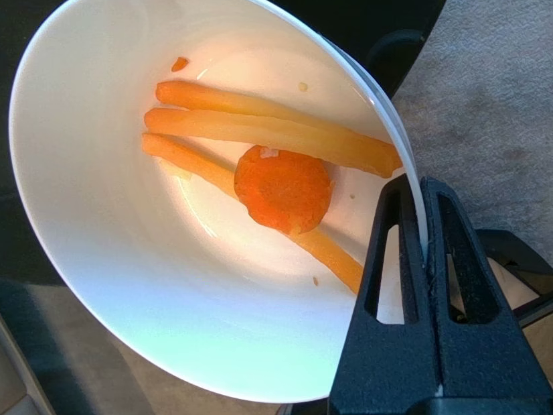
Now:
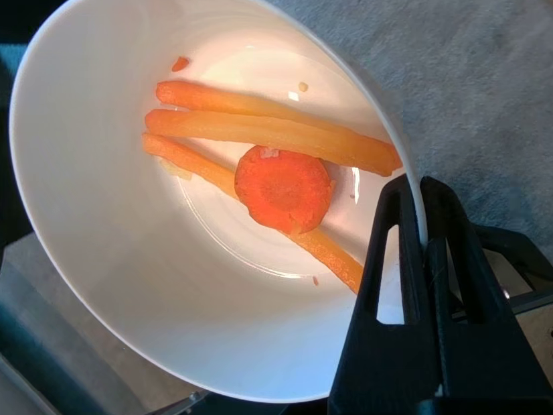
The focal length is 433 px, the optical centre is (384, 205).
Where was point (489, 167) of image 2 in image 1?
[537, 235]
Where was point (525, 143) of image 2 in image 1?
out of view
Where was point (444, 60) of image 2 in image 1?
[482, 146]
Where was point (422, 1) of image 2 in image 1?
[453, 97]
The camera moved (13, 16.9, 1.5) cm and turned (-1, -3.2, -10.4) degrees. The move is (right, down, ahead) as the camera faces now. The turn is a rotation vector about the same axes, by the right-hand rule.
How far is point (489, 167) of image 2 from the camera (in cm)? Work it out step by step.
In image 1: (537, 235)
Lens distortion: small
Without the rotation = (537, 235) rotated by (1, 3.2, 10.4) degrees = (557, 258)
Shift in y = 258 − 167 = 91 px
Pixels from centre = 258 − 205 = 53 px
Depth = (focal length × move down − pixels from centre × move ahead) ÷ shift = (433 × 16.9 − 53 × 1.5) ÷ 91 = (7317.7 − 79.5) ÷ 91 = 7238.2 ÷ 91 = 79.5 cm
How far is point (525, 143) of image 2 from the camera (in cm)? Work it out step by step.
In image 1: out of view, so can't triangulate
Depth ≈ 75.7 cm
